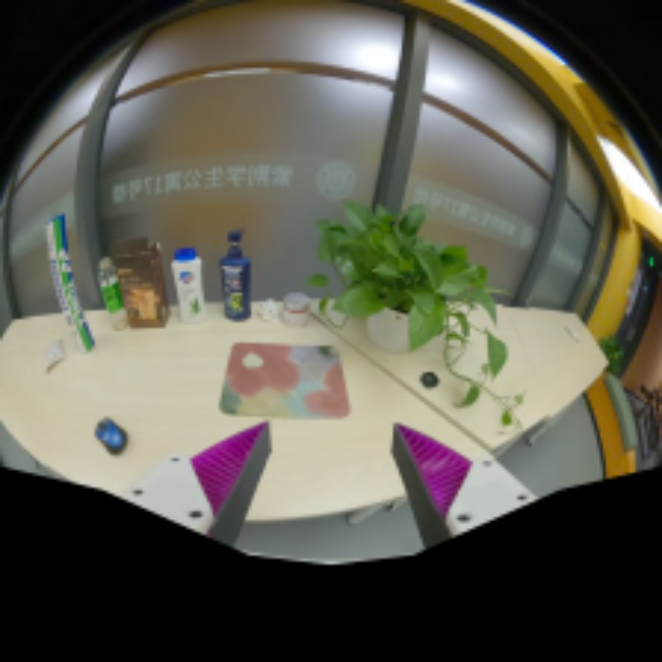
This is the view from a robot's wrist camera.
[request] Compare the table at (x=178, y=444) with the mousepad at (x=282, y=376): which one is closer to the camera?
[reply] the table
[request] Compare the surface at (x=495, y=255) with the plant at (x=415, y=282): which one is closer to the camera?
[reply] the plant at (x=415, y=282)
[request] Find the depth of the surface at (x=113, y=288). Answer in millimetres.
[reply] 490 mm
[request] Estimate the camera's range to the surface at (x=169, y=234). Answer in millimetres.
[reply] 648 mm
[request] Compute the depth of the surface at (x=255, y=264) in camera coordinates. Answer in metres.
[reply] 0.791 m
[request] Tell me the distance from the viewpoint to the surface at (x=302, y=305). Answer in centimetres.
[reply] 65.9 cm
